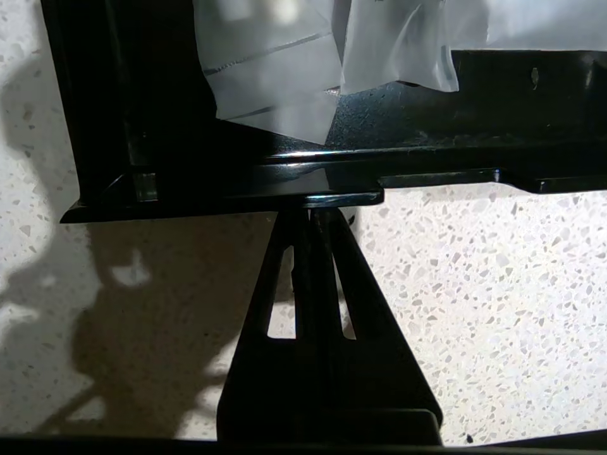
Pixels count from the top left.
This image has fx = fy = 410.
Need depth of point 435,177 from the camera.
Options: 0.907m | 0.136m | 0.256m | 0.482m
0.136m
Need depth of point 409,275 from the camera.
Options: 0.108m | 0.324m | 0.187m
0.187m
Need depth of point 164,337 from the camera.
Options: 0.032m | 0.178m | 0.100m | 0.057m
0.178m
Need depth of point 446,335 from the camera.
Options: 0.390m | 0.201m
0.201m
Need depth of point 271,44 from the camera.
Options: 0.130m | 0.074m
0.130m
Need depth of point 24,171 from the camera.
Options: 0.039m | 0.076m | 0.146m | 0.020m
0.146m
